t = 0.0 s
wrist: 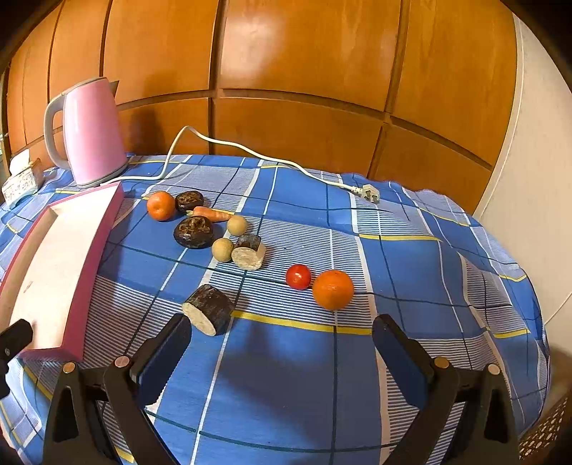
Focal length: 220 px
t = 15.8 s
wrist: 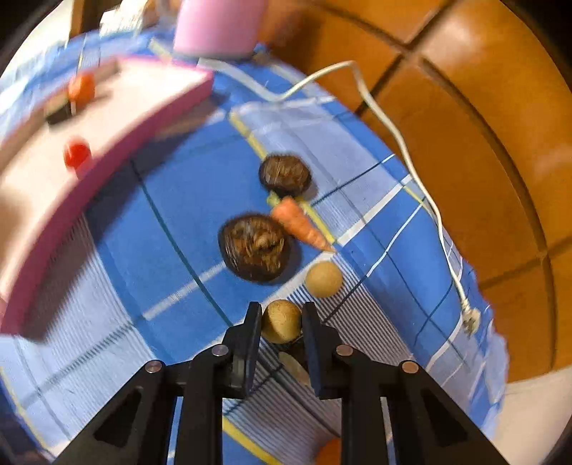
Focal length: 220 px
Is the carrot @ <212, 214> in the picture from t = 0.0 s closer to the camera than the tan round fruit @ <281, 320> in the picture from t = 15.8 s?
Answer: nope
